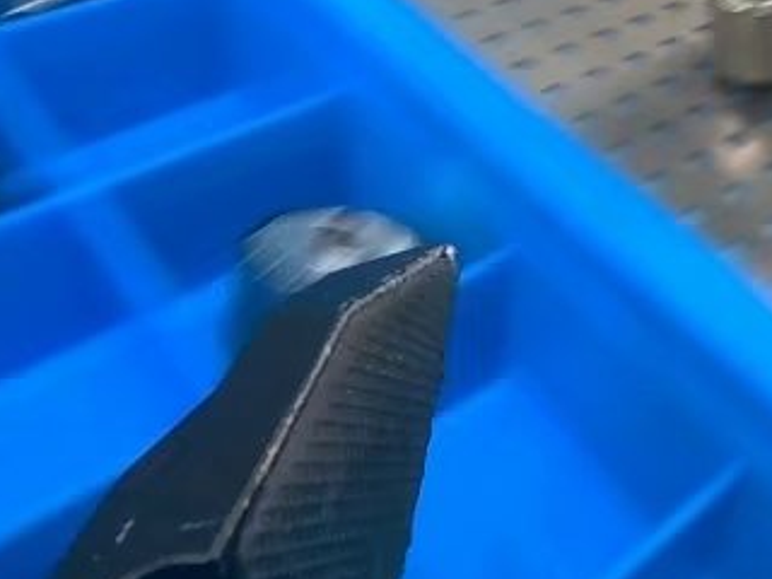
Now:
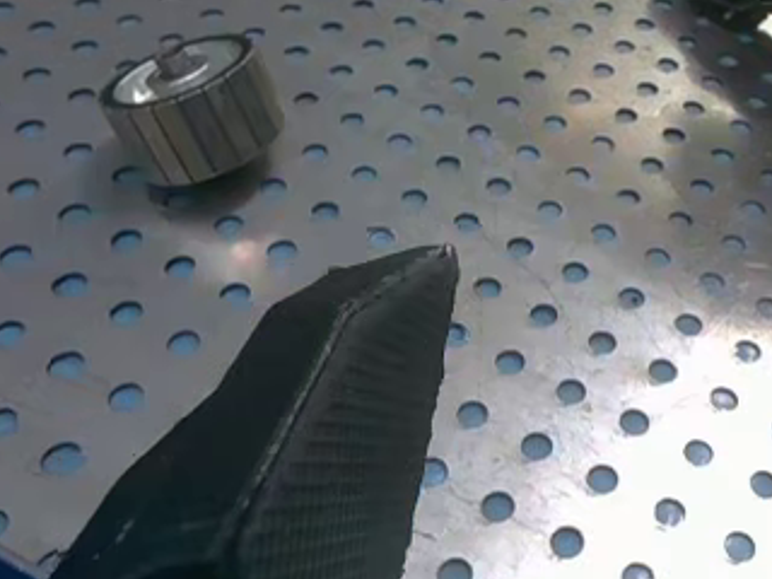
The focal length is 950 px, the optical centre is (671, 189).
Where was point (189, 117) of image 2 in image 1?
[766, 31]
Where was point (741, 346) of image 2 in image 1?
out of view
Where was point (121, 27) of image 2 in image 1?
out of view
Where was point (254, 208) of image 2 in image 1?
out of view
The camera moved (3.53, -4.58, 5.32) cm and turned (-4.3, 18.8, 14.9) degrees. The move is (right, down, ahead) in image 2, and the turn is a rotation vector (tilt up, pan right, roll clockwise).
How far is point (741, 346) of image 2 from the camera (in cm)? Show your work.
In image 1: out of view, so can't triangulate
Depth by eye ≈ 22.9 cm
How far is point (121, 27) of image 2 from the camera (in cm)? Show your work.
In image 1: out of view, so can't triangulate
Depth by eye ≈ 27.6 cm
